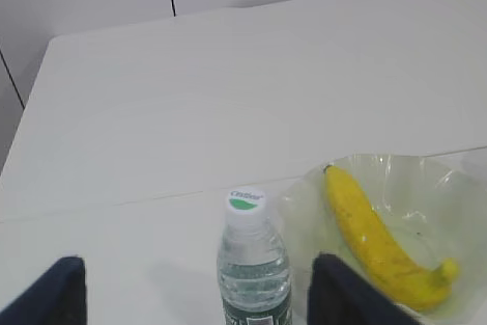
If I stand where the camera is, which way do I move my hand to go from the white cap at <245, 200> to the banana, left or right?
right
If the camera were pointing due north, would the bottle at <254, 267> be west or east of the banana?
west
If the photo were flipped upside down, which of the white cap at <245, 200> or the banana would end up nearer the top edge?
the banana
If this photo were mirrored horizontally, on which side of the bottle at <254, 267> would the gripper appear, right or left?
right
